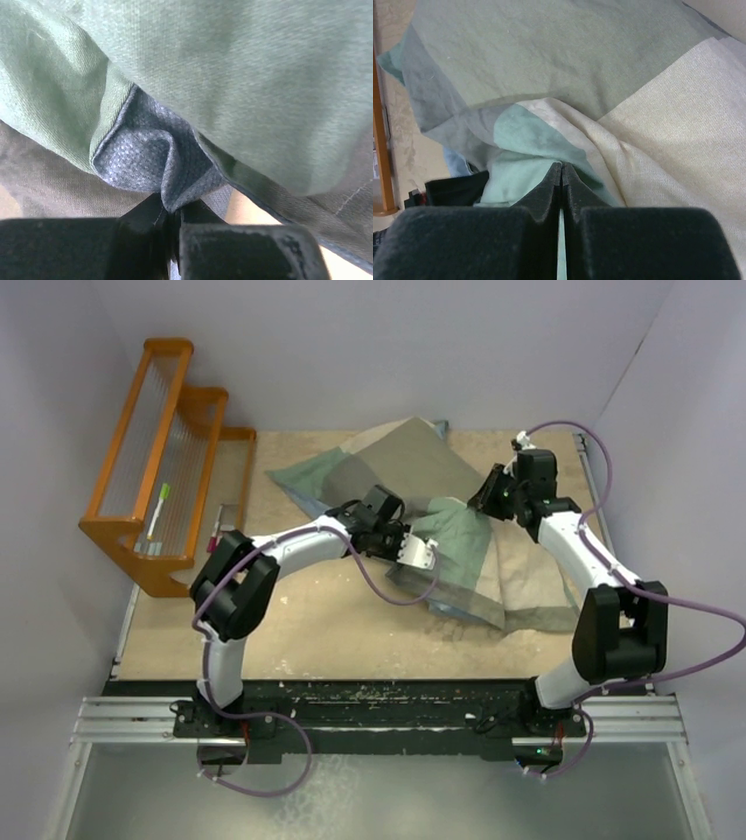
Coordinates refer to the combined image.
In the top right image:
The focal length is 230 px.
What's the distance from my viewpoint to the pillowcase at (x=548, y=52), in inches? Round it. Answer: 9 in.
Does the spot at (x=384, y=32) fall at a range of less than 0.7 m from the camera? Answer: Yes.
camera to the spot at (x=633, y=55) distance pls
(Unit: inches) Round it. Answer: 8 in.
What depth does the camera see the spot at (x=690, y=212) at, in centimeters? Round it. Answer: 3 cm.
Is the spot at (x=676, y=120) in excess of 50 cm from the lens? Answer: No.
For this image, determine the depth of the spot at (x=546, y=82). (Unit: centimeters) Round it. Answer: 23 cm.
